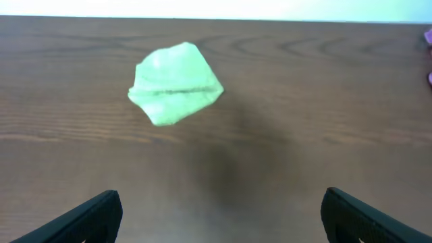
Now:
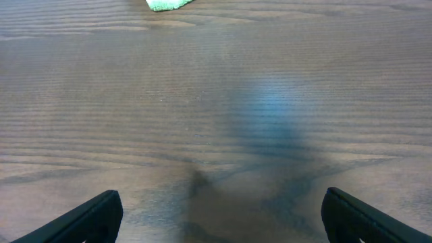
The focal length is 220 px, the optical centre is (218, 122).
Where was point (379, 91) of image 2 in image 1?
[303, 211]
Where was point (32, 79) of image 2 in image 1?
[64, 182]
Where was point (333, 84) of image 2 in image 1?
[275, 203]
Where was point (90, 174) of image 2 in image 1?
out of view
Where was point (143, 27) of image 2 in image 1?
[148, 139]
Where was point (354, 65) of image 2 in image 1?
[291, 188]
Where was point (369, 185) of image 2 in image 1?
out of view
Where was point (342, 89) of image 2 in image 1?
[281, 208]
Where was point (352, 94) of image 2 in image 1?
[286, 212]
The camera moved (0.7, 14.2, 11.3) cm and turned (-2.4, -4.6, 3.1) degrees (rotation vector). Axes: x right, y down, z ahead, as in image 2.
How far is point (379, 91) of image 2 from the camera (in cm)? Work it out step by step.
In image 1: (303, 211)
Lens distortion: small
With the camera's turn undone = (303, 211) rotated by (2.4, 4.6, -3.1) degrees = (327, 198)
Parallax in y = 198 - 91 = 107 px
Pixels from centre = 198 - 122 = 76 px
Depth = (focal length * move down - pixels from centre * move ahead) / parallax = (220 * 14.2 - 76 * 11.3) / 107 = (3124 - 858.8) / 107 = 2265.2 / 107 = 21.2 cm
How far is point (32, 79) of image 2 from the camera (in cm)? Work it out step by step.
In image 1: (64, 182)
Lens distortion: small
With the camera's turn undone = (64, 182) rotated by (2.4, 4.6, -3.1) degrees = (93, 177)
Parallax in y = 177 - 79 = 98 px
Pixels from centre = 177 - 122 = 55 px
Depth = (focal length * move down - pixels from centre * move ahead) / parallax = (220 * 14.2 - 55 * 11.3) / 98 = (3124 - 621.5) / 98 = 2502.5 / 98 = 25.5 cm
